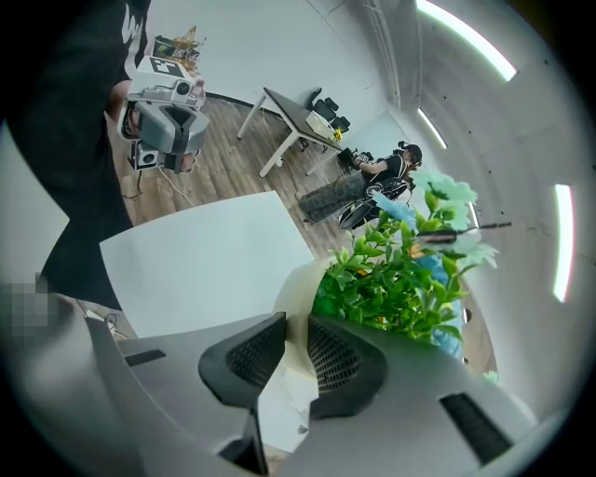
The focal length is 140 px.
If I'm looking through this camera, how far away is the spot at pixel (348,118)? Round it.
about 333 centimetres
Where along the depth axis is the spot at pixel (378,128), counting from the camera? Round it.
about 352 centimetres
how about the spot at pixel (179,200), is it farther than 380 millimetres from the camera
yes
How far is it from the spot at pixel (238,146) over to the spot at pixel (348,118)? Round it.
about 387 centimetres
